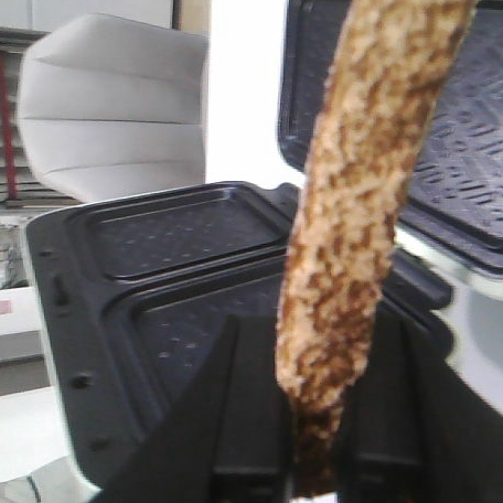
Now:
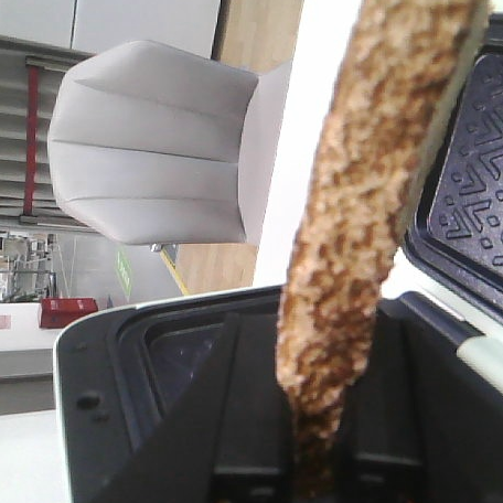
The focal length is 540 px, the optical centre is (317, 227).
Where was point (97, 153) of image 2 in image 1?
[66, 127]
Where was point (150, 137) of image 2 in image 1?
[114, 106]
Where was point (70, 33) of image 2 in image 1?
[28, 14]
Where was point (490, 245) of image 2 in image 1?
hidden
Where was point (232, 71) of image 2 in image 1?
[185, 36]
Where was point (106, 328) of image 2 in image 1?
[55, 221]
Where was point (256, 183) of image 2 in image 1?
hidden
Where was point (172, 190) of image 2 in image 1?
[141, 154]
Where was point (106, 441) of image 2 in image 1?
[53, 271]
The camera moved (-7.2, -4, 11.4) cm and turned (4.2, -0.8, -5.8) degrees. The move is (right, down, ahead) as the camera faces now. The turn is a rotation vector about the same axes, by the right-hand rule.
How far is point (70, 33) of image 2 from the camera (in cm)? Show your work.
Same point in image 1: (28, 14)
Lens distortion: small
Without the rotation = (28, 14) rotated by (-4.2, 0.8, 5.8) degrees = (65, 33)
Parallax in x = 65 - 70 = -5 px, too small to triangulate
Depth: about 256.0 cm
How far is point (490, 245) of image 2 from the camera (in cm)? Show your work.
Same point in image 1: hidden, so can't triangulate
Depth: about 26.0 cm
